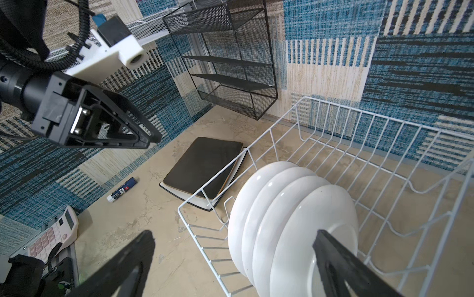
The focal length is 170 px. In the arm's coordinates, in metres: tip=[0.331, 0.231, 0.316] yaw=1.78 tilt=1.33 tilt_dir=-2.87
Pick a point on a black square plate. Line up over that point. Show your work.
Black square plate: pixel (202, 164)
Where the gripper would land: below the picture
Offset right in the picture ≈ -0.159 m
Offset up in the picture ≈ 0.324 m
Picture right, in the arm's axes = (cos(yaw), sin(yaw)) = (cos(1.78), sin(1.78)) = (-0.208, 0.978)
Picture up, in the arm's axes = (-sin(yaw), cos(yaw)) = (-0.978, -0.208)
Move = offset right · picture right + offset up · picture up = -0.159 · (-0.208, 0.978) + 0.324 · (-0.978, -0.208) = (-0.284, -0.223) m
New position = tip + move = (0.331, 0.231) + (-0.284, -0.223) = (0.047, 0.008) m
Length of the move = √((-0.284)² + (-0.223)²) = 0.361 m
Lined up before the move (within 0.02 m)? 0.361 ≥ 0.02, so no
